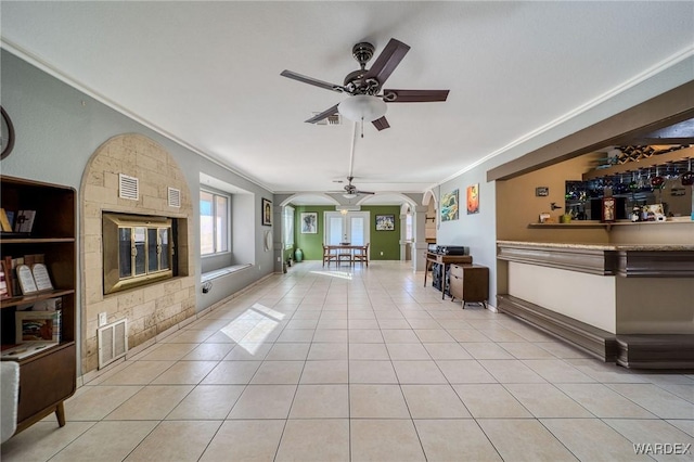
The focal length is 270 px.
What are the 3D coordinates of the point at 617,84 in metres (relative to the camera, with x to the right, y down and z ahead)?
(2.16, -1.17, 2.17)

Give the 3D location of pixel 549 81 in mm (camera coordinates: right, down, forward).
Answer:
(1587, -1170, 2141)

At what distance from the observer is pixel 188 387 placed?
2.20m

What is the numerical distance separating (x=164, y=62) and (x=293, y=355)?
2651mm

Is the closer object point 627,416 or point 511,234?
point 627,416

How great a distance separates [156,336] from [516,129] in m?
4.75

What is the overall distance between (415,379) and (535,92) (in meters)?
2.63

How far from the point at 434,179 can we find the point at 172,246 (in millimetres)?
5261

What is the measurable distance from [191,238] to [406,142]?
10.4 ft

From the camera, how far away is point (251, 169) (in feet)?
17.0

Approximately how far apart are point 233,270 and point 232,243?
1.11 metres

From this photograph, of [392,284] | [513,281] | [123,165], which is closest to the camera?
[123,165]

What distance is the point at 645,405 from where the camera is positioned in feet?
6.36

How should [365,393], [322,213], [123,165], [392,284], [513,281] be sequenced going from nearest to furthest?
[365,393], [123,165], [513,281], [392,284], [322,213]

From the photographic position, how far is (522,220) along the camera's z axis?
13.5 ft

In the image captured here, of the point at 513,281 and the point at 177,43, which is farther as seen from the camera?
the point at 513,281

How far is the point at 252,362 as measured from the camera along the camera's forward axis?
260cm

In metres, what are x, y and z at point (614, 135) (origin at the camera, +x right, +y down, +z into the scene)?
(2.24, -0.81, 2.29)

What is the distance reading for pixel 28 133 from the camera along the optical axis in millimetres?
1845

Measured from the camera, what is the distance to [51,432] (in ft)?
5.64

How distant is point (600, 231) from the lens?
4.27 meters

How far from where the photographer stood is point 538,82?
7.07ft

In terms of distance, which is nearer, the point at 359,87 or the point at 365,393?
the point at 359,87
